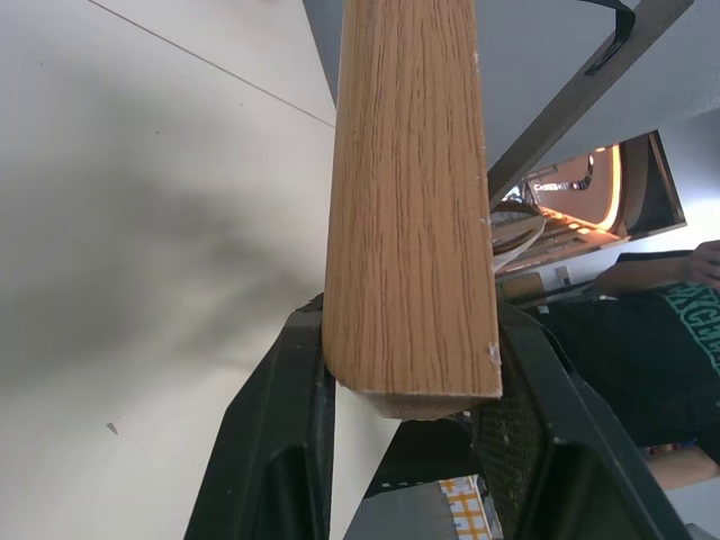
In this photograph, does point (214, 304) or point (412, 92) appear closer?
point (412, 92)

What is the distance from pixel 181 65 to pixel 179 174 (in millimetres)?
108

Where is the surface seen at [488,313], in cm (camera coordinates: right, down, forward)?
(2.1, 0.6, 6.9)

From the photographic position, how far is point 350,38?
9.4cm

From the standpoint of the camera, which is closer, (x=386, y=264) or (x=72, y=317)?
(x=386, y=264)

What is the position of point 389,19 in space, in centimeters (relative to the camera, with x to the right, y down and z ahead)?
(0.7, -5.4, 9.3)

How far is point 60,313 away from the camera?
0.660 feet

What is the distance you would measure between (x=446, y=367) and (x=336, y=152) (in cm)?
4.8

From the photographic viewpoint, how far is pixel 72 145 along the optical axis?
236mm

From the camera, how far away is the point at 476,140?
0.081m

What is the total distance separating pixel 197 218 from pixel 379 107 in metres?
0.256

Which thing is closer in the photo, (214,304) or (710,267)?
(214,304)

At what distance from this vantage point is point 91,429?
0.652 feet

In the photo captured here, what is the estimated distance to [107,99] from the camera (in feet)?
0.881

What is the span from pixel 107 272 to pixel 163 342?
49 millimetres

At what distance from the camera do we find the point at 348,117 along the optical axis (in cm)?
8.7

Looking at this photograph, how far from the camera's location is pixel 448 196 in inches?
2.98
